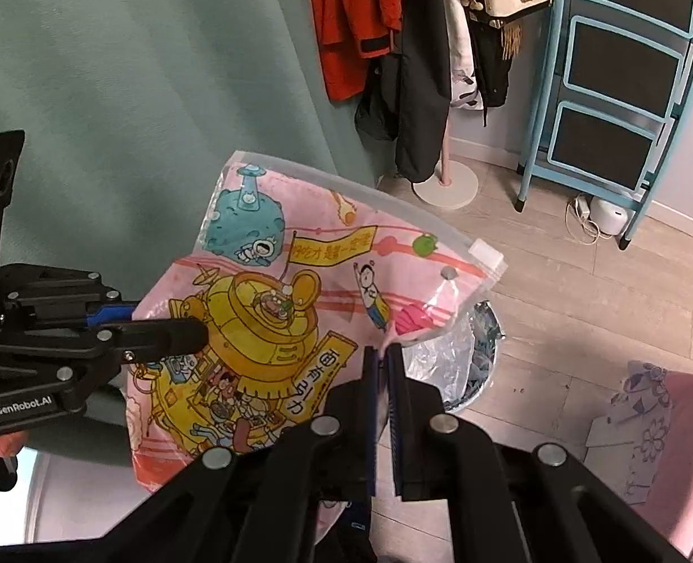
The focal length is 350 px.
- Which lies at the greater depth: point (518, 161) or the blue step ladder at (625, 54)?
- Point (518, 161)
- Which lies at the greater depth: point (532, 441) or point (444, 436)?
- Point (532, 441)
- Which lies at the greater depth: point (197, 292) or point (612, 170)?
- Point (612, 170)
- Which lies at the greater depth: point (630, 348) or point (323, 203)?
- Point (630, 348)
